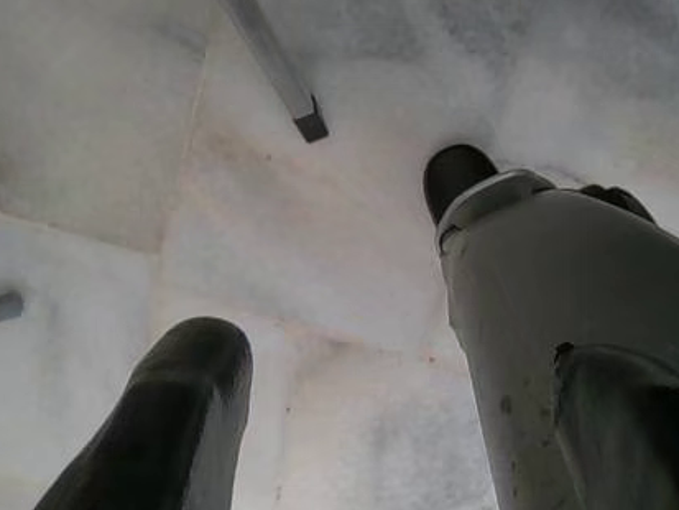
hey which is further back, the marble floor at (58, 107) or point (157, 433) Answer: marble floor at (58, 107)
How far is the marble floor at (58, 107) away from point (157, 433), in centimeters? Answer: 64.6
Estimate the camera's range to point (38, 22). Give it in centimeters. Answer: 63.1
Tell me the distance between the camera and point (623, 46). Give it in centimeters. Answer: 58.6
